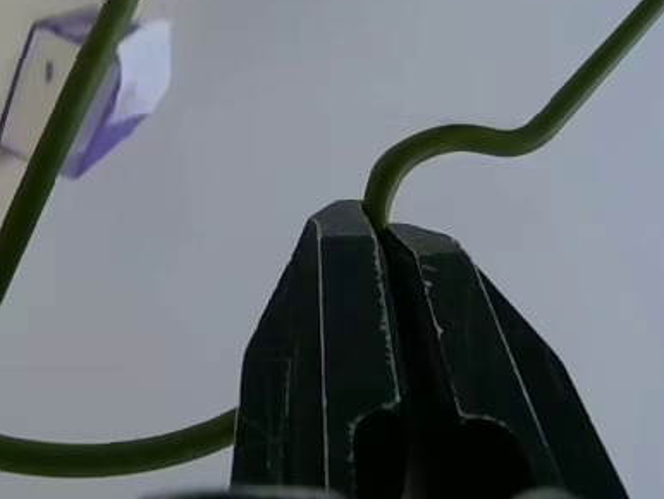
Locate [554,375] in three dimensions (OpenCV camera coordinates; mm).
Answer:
(21, 12, 66)

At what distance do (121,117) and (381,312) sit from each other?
465 millimetres

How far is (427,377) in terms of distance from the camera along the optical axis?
66 mm

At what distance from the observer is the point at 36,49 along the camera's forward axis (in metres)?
0.405

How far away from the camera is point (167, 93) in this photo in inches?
23.55

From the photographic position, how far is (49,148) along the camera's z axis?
0.333ft

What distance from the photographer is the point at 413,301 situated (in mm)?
73

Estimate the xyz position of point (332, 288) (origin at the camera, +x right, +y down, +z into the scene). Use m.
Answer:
(0.000, 0.004, 0.071)

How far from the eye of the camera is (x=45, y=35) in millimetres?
406

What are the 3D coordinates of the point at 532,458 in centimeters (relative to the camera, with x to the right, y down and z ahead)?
(1.7, 1.8, 5.9)

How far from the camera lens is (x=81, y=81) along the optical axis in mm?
105

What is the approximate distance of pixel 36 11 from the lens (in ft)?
1.399

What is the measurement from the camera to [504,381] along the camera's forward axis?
6.4 centimetres
